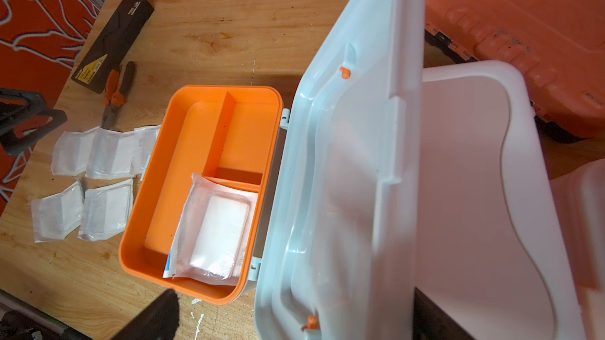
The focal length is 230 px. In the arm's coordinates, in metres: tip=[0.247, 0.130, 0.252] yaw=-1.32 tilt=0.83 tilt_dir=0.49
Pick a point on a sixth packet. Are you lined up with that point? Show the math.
Sixth packet: at (219, 231)
Where the gripper would land, going straight down: (338, 270)
Error right in the picture ~ -0.115 m
Error up in the picture ~ 0.039 m
Picture right, in the arm's axes = (cos(yaw), sin(yaw)) = (cos(-1.32), sin(-1.32)) = (0.248, -0.969)
Picture up, in the arm's axes = (-sin(yaw), cos(yaw)) = (0.969, 0.248)
Move = error right * picture right + error up * picture up = -0.115 * (0.248, -0.969) + 0.039 * (0.969, 0.248) = (0.009, 0.121) m
Goal = tip + move = (0.247, 0.130) + (0.009, 0.121) = (0.256, 0.251) m
Distance to move = sqrt(0.009**2 + 0.121**2) = 0.121 m
Lined up (within 0.02 m)? 0.121 >= 0.02, so no
